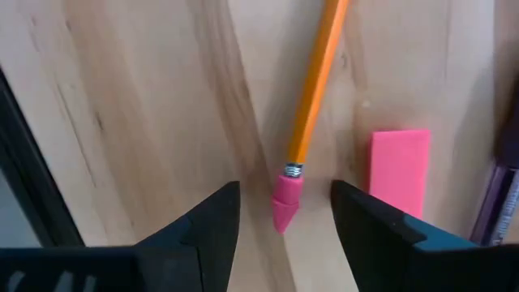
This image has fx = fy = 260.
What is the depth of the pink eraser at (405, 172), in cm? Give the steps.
Real size: about 2.2 cm
Edge pixels: (368, 169), (426, 174)
Size in pixels = sqrt((426 - 368)^2 + (174 - 169)^2) = 58 px
Depth = focal length * real size / size in pixels = 260 * 2.2 / 58 = 9.9 cm
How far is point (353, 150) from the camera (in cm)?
10.4
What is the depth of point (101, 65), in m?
0.100
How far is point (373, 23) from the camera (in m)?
0.091
